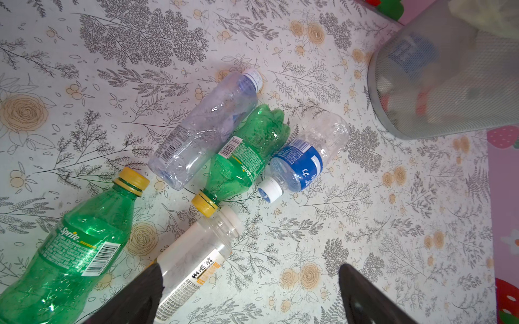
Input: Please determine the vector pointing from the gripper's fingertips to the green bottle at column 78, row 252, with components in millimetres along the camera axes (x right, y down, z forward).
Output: (-155, 18, 69)
